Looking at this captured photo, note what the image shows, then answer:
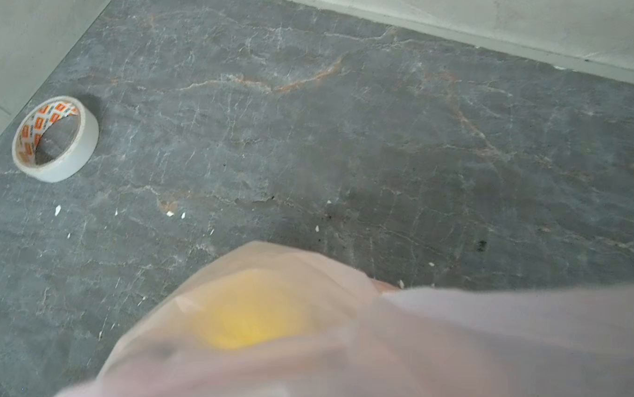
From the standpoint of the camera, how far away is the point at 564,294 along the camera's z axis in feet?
0.842

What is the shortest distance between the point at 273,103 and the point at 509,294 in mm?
239

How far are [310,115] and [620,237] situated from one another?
23.8cm

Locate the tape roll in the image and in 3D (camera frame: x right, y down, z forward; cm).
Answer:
(81,145), at (-24.8, -5.2, 28.4)

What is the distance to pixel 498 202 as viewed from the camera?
28.0 cm

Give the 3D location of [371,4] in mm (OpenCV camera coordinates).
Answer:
(54, -197, 352)

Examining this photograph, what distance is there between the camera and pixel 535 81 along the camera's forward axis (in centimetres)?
31.7

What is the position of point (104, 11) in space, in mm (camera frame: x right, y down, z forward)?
(-298, -247, 376)

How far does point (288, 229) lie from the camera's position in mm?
272

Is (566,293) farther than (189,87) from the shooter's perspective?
No

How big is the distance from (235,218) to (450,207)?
17.7cm

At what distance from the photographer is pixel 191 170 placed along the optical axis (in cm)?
29.2

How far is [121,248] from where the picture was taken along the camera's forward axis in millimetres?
266

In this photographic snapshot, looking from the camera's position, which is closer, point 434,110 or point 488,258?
point 488,258

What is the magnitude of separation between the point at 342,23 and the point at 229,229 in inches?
9.54

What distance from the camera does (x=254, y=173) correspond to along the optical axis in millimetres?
290

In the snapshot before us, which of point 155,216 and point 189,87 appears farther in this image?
point 189,87

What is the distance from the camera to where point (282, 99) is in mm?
317
